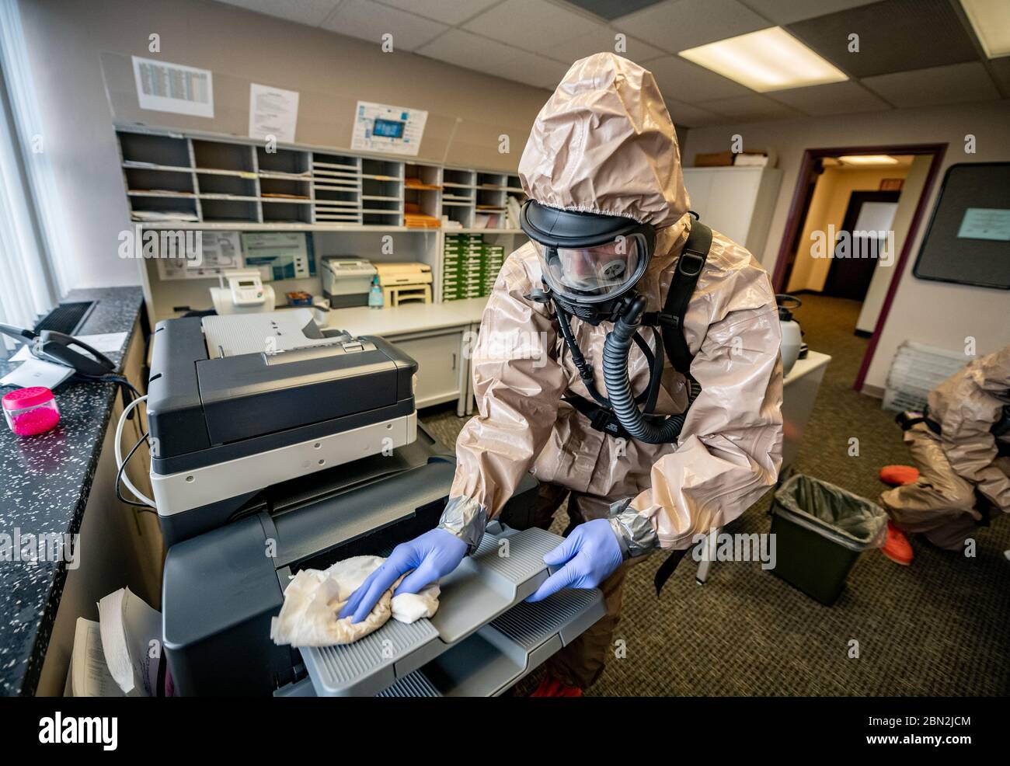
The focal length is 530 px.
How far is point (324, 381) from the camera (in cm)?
95.6
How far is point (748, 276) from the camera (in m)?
1.006
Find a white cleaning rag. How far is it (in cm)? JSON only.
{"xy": [330, 598], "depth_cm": 75.8}
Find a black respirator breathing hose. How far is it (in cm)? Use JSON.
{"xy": [625, 384], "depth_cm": 105.4}
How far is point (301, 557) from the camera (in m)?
0.837
